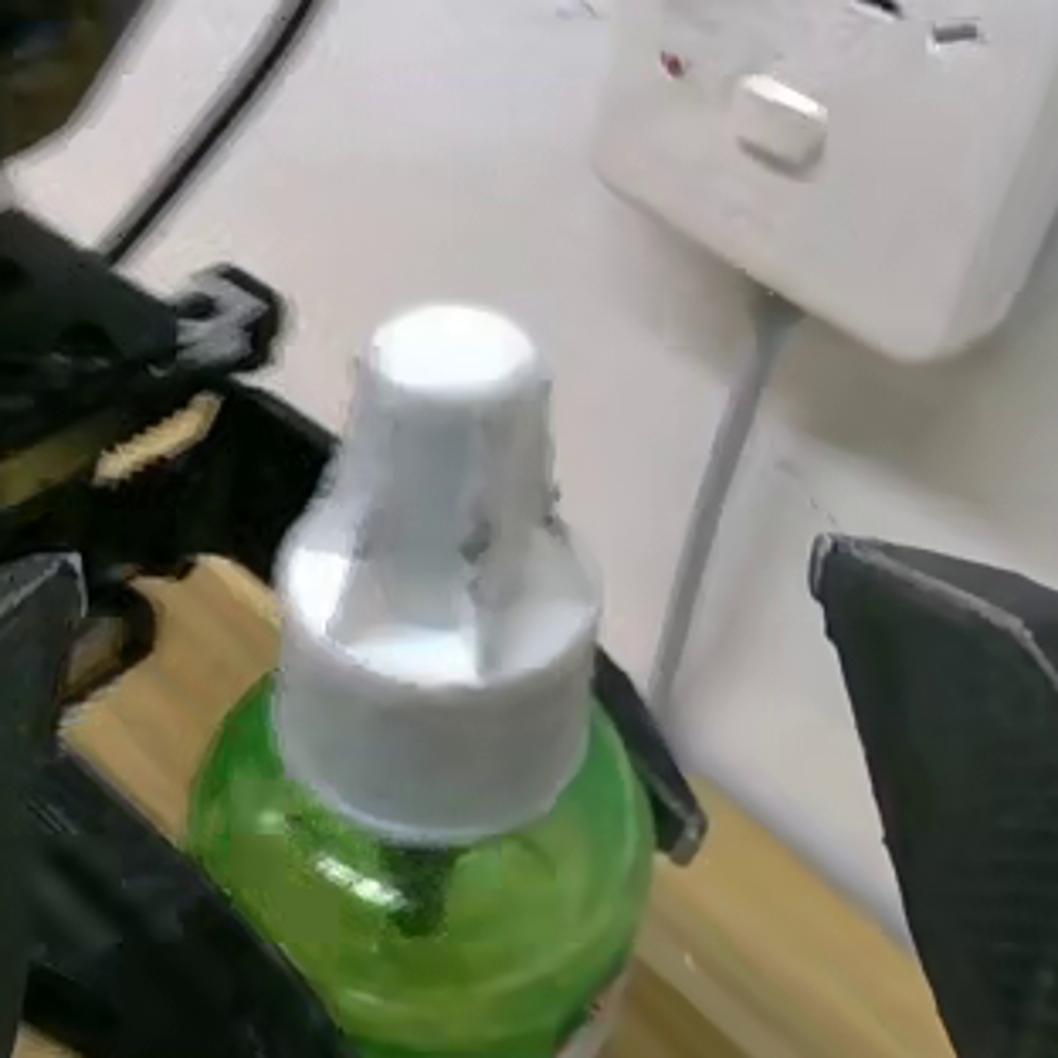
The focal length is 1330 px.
The white cap has a depth from the camera of 100 millimetres.
From the image, the width of the white cap is estimated at 25 millimetres.
Looking through the camera, the bottle is about 109 millimetres away.
